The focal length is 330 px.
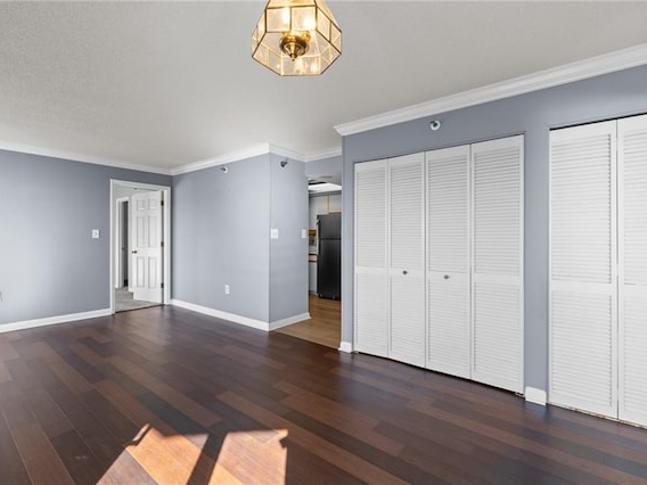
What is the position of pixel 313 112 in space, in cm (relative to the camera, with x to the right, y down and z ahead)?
(-10, -128, 320)

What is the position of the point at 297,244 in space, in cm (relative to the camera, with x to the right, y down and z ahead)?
(-39, 2, 489)

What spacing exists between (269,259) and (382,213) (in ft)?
5.81

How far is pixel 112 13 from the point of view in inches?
69.1

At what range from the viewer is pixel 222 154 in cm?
485

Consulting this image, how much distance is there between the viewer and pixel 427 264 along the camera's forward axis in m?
3.10

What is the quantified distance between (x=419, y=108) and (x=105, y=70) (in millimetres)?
2590

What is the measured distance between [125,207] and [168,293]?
11.7 ft

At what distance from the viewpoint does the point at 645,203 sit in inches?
87.9

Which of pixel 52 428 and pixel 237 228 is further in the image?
pixel 237 228

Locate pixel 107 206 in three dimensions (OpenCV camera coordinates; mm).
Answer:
(-3420, -568, 5073)

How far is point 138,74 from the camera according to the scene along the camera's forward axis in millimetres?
2420

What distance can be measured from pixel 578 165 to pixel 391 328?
2.05 metres

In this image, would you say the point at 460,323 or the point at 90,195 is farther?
the point at 90,195

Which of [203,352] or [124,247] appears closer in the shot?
[203,352]

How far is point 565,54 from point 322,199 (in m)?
5.38

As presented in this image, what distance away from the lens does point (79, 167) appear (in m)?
4.79

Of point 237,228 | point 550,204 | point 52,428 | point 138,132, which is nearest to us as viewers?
point 52,428

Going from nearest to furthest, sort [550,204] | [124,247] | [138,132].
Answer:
[550,204] → [138,132] → [124,247]

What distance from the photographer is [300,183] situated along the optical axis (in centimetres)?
489

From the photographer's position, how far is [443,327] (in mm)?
3016

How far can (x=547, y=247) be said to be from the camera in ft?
8.33

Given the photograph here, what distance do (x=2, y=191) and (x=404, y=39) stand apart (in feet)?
16.9
